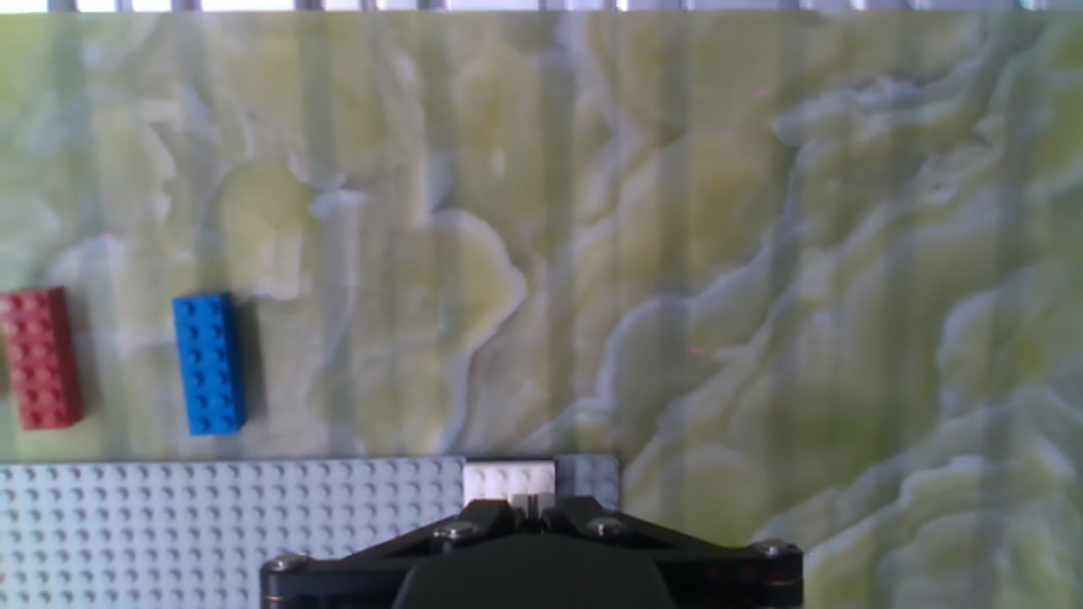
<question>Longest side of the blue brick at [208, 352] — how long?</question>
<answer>0.047 metres.</answer>
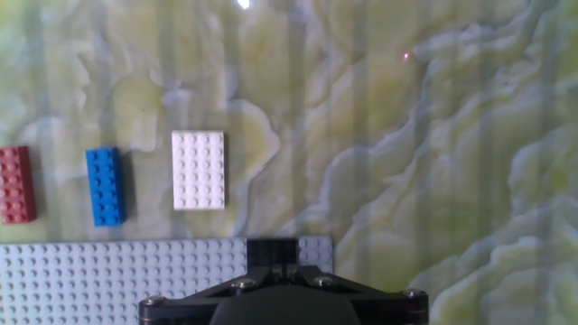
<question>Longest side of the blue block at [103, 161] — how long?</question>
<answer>0.048 metres.</answer>
